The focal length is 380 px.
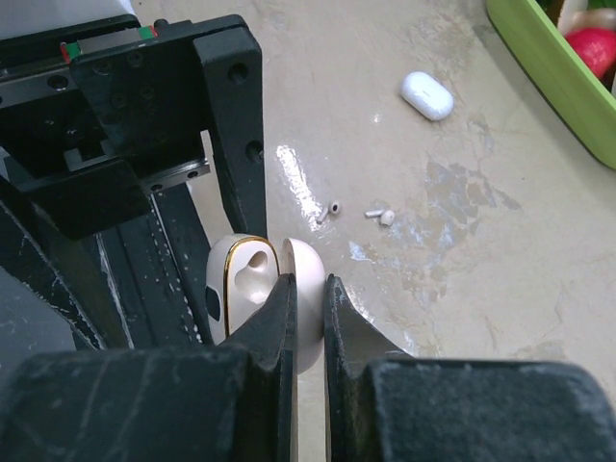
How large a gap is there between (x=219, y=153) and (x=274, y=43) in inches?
14.85

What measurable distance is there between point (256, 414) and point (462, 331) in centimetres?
38.5

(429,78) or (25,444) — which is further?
(429,78)

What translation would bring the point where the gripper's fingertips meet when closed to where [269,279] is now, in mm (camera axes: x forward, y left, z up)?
(1, 17, 1)

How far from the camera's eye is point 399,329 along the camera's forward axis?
1.271ft

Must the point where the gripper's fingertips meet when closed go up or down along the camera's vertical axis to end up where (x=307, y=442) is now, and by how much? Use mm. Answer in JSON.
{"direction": "down", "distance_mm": 176}

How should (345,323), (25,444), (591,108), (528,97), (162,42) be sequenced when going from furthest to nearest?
(528,97)
(591,108)
(162,42)
(345,323)
(25,444)

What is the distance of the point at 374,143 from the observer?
0.440m

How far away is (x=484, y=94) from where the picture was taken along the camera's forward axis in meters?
0.467

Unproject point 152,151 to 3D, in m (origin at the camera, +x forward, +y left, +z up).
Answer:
(0.164, 0.071, 0.037)

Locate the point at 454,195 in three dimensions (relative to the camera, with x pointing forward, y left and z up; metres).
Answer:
(0.429, -0.158, 0.047)

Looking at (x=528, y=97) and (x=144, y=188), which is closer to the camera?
(x=144, y=188)

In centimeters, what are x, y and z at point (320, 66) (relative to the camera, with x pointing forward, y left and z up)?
(46.3, -0.5, 20.9)

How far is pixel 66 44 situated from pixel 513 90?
498 mm

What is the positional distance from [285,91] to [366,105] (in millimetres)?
98

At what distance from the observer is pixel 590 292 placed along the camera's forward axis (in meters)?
0.410

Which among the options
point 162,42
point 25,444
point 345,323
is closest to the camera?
point 25,444

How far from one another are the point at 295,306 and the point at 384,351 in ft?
0.242

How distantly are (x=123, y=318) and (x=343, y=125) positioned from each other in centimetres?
31.3

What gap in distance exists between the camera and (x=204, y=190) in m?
0.413

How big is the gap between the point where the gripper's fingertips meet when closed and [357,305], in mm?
252

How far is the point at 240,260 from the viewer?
0.145 metres

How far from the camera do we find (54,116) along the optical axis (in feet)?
0.438

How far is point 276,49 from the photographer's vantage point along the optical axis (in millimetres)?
466

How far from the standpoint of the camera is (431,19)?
1.615 feet

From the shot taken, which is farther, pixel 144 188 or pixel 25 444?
pixel 144 188

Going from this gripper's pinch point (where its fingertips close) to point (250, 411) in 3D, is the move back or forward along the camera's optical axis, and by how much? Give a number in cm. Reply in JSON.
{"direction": "back", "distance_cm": 10.5}
